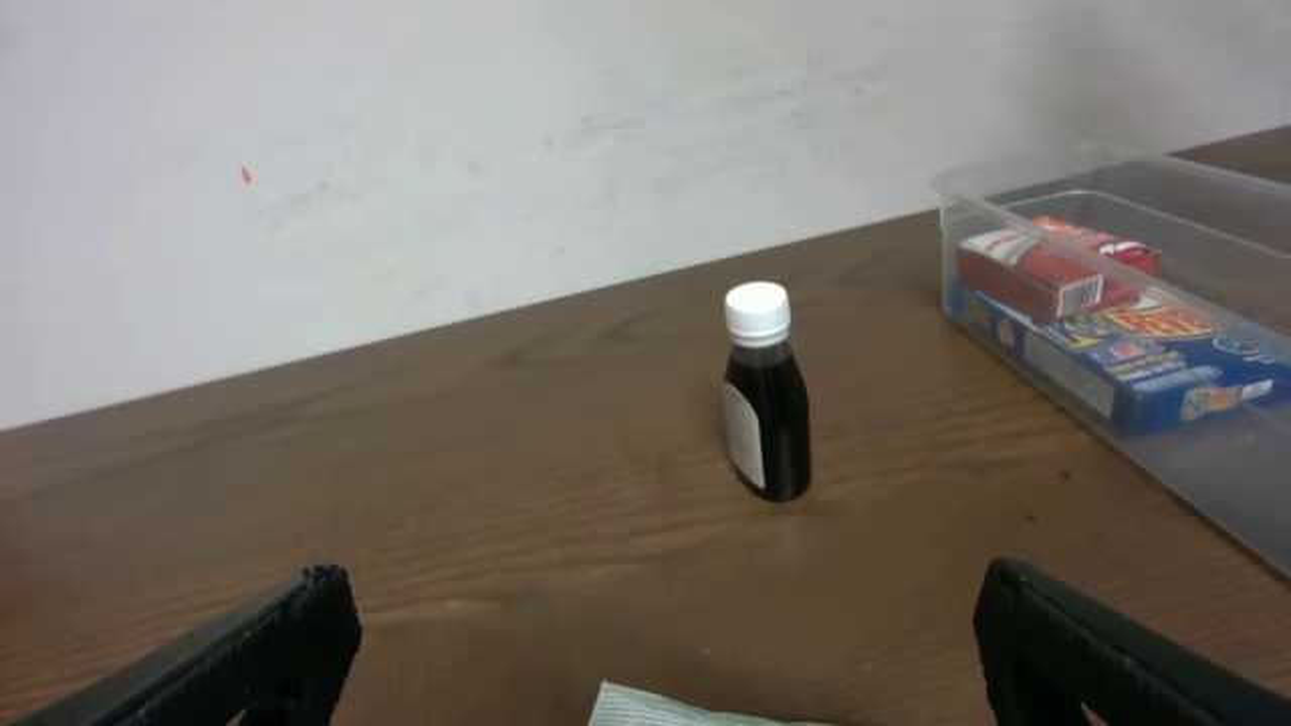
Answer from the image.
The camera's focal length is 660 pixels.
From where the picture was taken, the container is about 28.0 cm away.
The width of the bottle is 4.0 cm.
